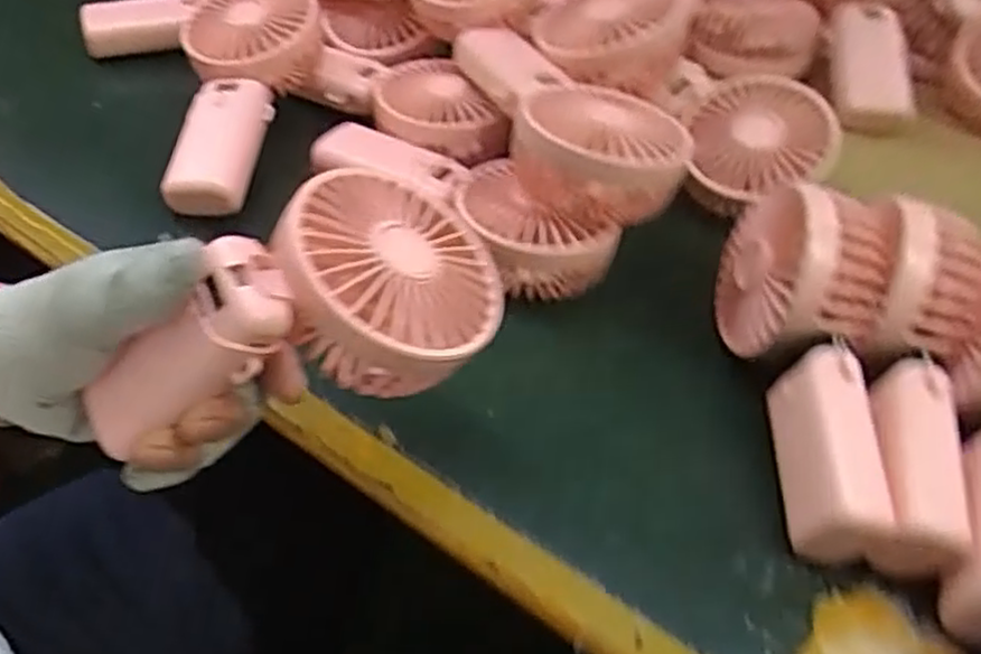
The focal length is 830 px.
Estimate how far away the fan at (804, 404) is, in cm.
38.4
